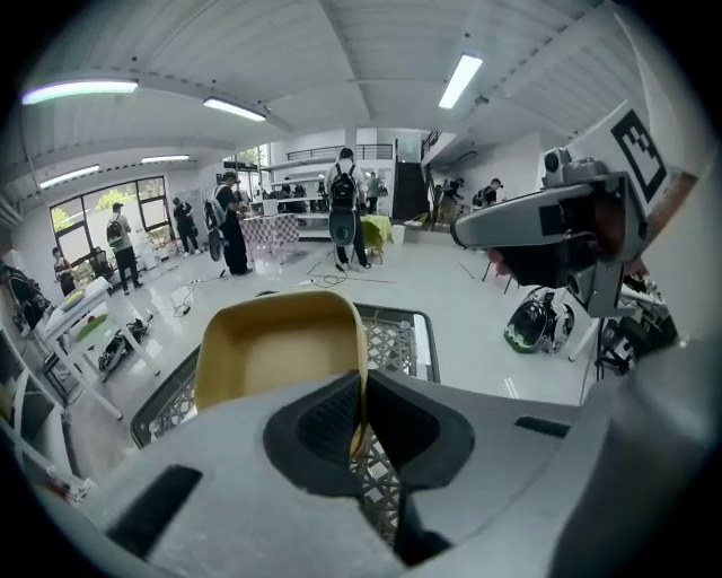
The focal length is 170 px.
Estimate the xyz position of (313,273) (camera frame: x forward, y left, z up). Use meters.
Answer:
(2.330, 0.671, 0.190)

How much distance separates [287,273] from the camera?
91.59 inches

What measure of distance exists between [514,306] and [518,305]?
0.289ft

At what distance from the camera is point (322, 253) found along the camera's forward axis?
3133 mm

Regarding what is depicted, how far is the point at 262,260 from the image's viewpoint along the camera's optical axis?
9.380 feet

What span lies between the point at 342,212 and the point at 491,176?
4334mm

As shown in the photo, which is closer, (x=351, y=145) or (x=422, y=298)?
(x=422, y=298)

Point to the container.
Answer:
(272,344)

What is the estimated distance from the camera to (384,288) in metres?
2.00

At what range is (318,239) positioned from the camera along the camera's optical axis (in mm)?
4008

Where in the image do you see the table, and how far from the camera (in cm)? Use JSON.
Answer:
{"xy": [397, 338], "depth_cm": 45.3}

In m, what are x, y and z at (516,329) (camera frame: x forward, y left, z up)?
(1.089, -1.270, -0.343)

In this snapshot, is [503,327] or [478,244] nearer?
[478,244]

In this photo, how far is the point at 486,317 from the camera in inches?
58.88

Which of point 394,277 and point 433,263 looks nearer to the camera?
point 394,277

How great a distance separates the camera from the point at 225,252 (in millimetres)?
2059

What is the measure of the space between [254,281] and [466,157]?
649.6cm

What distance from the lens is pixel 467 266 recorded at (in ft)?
8.80

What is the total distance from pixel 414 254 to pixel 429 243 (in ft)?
3.48
